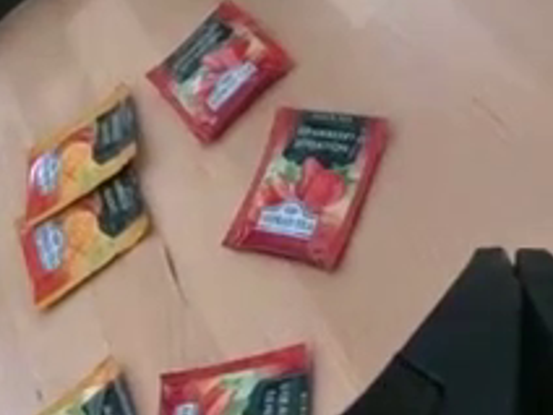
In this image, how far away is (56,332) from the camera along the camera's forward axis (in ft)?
1.515

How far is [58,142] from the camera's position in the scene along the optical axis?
524mm

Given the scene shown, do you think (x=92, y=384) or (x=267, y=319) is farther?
(x=92, y=384)

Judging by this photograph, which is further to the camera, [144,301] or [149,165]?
[149,165]

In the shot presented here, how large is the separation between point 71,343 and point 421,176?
0.196 meters

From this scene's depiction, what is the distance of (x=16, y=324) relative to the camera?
480mm

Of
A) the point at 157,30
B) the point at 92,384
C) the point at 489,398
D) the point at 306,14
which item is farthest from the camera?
the point at 157,30

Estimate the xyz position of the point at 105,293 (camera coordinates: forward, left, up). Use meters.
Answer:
(0.454, 0.082, -0.042)

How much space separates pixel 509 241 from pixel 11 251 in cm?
29.4

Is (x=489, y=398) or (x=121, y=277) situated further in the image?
(x=121, y=277)

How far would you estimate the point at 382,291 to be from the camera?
36.1 centimetres

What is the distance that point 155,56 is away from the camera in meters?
0.522

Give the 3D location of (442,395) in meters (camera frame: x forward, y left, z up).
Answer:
(0.068, -0.013, -0.015)

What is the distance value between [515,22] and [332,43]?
10.2 cm

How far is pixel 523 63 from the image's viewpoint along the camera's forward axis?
1.214 feet

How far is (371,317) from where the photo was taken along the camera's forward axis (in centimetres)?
35.8

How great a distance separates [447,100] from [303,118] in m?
0.076

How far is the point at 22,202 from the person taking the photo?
20.72 inches

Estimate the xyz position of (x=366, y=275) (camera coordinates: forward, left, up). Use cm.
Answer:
(36.9, -4.0, -2.9)

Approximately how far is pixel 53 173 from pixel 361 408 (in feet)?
1.515

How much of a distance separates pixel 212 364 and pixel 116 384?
0.174ft

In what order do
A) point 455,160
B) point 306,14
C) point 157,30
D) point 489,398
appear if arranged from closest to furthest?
point 489,398 < point 455,160 < point 306,14 < point 157,30

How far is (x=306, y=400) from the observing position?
1.171 feet
